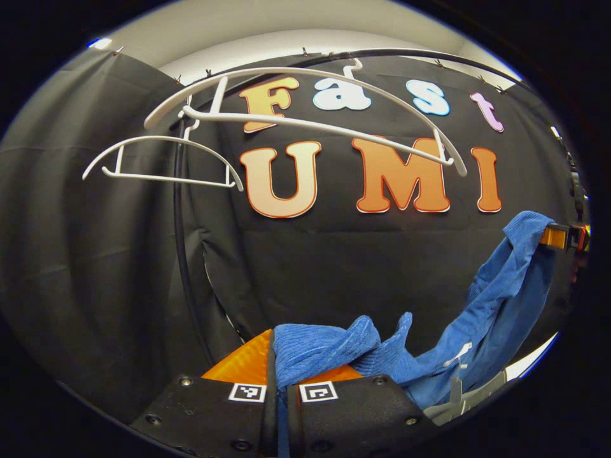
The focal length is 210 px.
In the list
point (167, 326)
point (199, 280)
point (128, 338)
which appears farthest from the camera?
point (199, 280)

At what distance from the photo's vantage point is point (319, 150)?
0.692 metres

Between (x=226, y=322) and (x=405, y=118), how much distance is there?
4.131 feet

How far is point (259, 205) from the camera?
76.6 centimetres

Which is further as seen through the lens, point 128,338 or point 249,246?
point 249,246

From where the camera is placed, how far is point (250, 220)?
0.796 meters

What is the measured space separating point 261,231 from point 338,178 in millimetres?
379

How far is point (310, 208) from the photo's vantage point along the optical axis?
738 millimetres

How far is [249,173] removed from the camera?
2.431 ft

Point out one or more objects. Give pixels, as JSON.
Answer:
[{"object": "bare hangers", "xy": [284, 121]}, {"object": "blue garment", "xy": [469, 318]}]

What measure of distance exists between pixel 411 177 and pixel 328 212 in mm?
354

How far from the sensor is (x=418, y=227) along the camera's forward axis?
662 mm

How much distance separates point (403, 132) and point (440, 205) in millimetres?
339

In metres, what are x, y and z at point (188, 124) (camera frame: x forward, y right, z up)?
(0.323, -0.239, 0.255)

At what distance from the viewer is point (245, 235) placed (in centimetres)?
81.8

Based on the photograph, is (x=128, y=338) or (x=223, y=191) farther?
(x=223, y=191)

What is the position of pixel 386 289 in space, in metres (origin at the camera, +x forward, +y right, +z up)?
(0.695, 0.311, -0.254)

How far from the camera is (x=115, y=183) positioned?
0.406 metres
